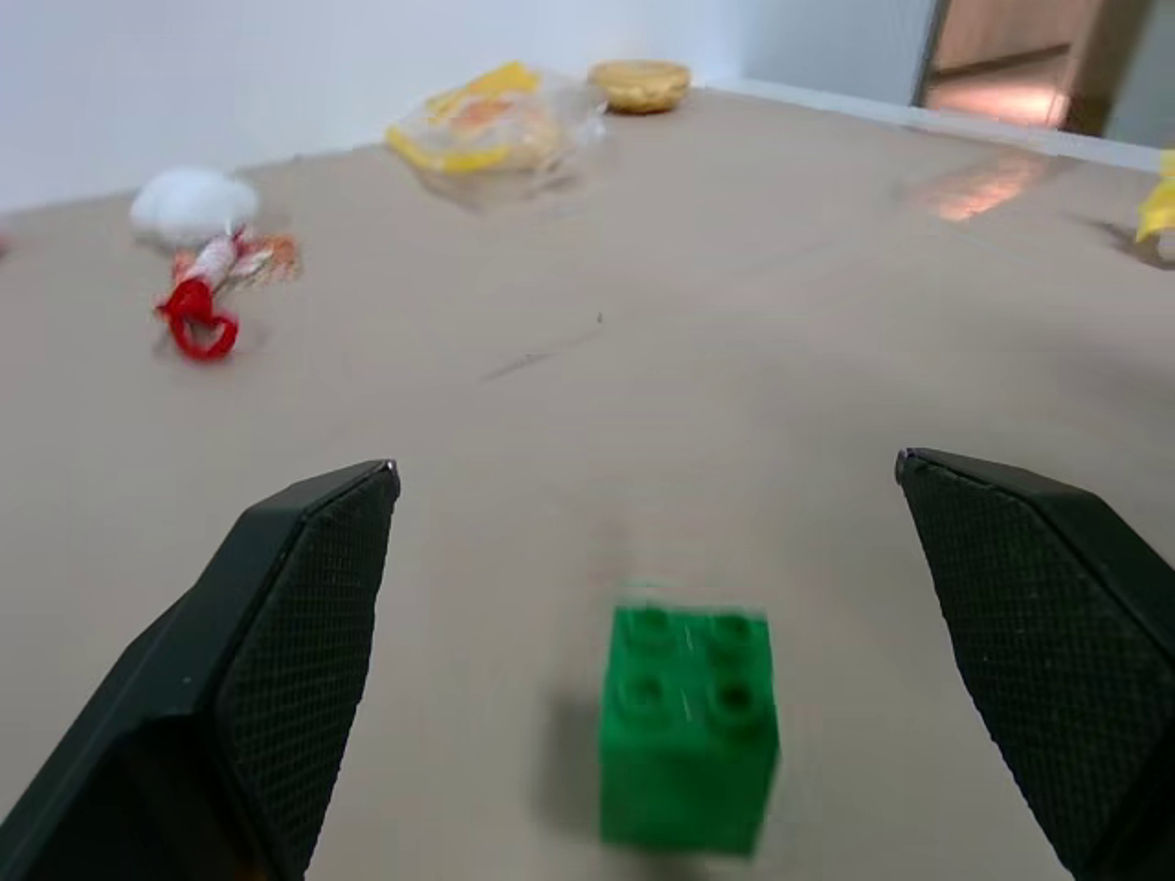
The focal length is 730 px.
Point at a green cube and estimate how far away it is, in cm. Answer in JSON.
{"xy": [689, 725], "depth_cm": 12.4}
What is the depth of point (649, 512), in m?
0.220
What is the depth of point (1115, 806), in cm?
6.2
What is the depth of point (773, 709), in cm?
12.6
